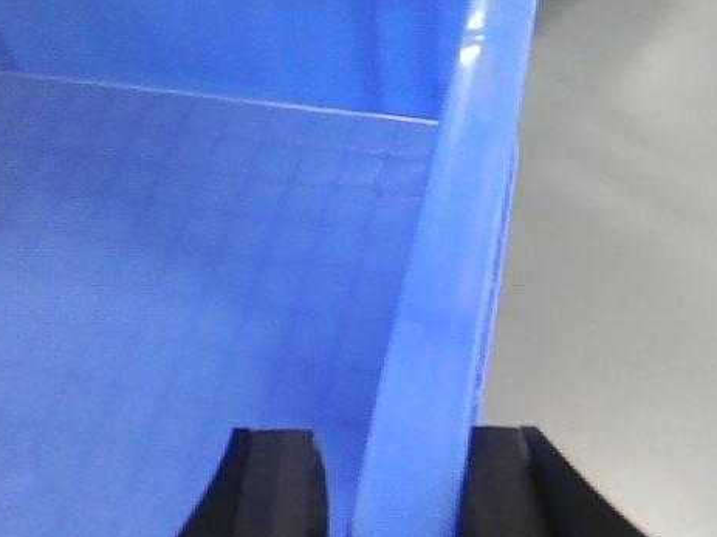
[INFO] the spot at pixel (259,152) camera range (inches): 14
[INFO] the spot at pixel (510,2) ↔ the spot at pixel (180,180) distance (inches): 8
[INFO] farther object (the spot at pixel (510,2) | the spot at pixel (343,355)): spot at pixel (343,355)
